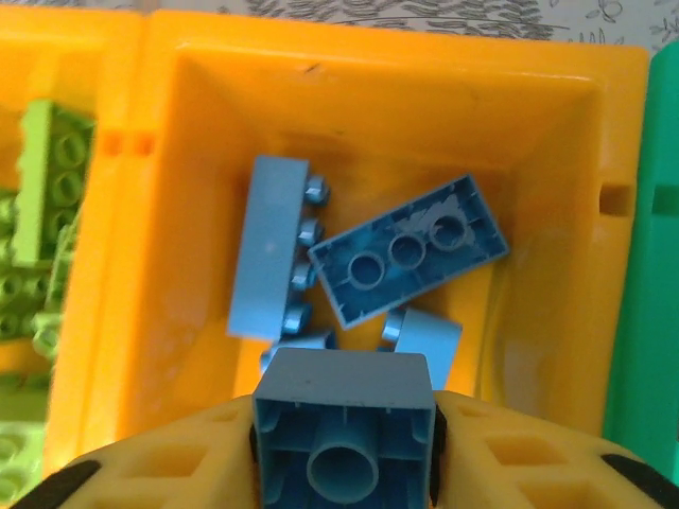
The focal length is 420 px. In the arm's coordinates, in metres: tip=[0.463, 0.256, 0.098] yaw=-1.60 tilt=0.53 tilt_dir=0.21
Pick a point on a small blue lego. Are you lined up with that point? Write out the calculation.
Small blue lego: at (274, 273)
Where the gripper would land: (347, 412)
Offset right in the image ~ -0.031 m
Offset up in the image ~ 0.033 m
Image right, in the arm's axes = (cos(yaw), sin(yaw)) = (cos(-1.60), sin(-1.60)) = (-0.029, -1.000)
Image up, in the arm's axes = (-sin(yaw), cos(yaw)) = (1.000, -0.029)
Move = offset right * image right + offset up * image up = -0.031 * (-0.029, -1.000) + 0.033 * (1.000, -0.029) = (0.034, 0.030) m
Target = tip + move = (0.463, 0.256) + (0.034, 0.030) = (0.497, 0.286) m
Distance to move = sqrt(0.034**2 + 0.030**2) = 0.045 m
Lined up (within 0.02 m)? 0.045 >= 0.02, so no
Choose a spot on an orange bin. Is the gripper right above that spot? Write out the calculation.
Orange bin: at (395, 113)
Where the gripper would land: (347, 412)
Offset right in the image ~ 0.012 m
Offset up in the image ~ 0.079 m
Image right, in the arm's axes = (cos(yaw), sin(yaw)) = (cos(-1.60), sin(-1.60)) = (-0.029, -1.000)
Image up, in the arm's axes = (-sin(yaw), cos(yaw)) = (1.000, -0.029)
Move = offset right * image right + offset up * image up = 0.012 * (-0.029, -1.000) + 0.079 * (1.000, -0.029) = (0.079, -0.014) m
Target = tip + move = (0.463, 0.256) + (0.079, -0.014) = (0.542, 0.242) m
Distance to move = sqrt(0.079**2 + (-0.014)**2) = 0.080 m
Lined up (within 0.02 m)? 0.080 >= 0.02, so no
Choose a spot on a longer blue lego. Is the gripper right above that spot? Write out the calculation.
Longer blue lego: at (437, 238)
Where the gripper would land: (347, 412)
Offset right in the image ~ 0.026 m
Offset up in the image ~ 0.045 m
Image right, in the arm's axes = (cos(yaw), sin(yaw)) = (cos(-1.60), sin(-1.60)) = (-0.029, -1.000)
Image up, in the arm's axes = (-sin(yaw), cos(yaw)) = (1.000, -0.029)
Move = offset right * image right + offset up * image up = 0.026 * (-0.029, -1.000) + 0.045 * (1.000, -0.029) = (0.044, -0.027) m
Target = tip + move = (0.463, 0.256) + (0.044, -0.027) = (0.507, 0.229) m
Distance to move = sqrt(0.044**2 + (-0.027)**2) = 0.052 m
Lined up (within 0.02 m)? 0.052 >= 0.02, so no
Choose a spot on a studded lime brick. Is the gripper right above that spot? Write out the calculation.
Studded lime brick: at (57, 135)
Where the gripper would land: (347, 412)
Offset right in the image ~ -0.117 m
Offset up in the image ~ 0.088 m
Image right, in the arm's axes = (cos(yaw), sin(yaw)) = (cos(-1.60), sin(-1.60)) = (-0.029, -1.000)
Image up, in the arm's axes = (-sin(yaw), cos(yaw)) = (1.000, -0.029)
Move = offset right * image right + offset up * image up = -0.117 * (-0.029, -1.000) + 0.088 * (1.000, -0.029) = (0.091, 0.114) m
Target = tip + move = (0.463, 0.256) + (0.091, 0.114) = (0.554, 0.370) m
Distance to move = sqrt(0.091**2 + 0.114**2) = 0.146 m
Lined up (within 0.02 m)? 0.146 >= 0.02, so no
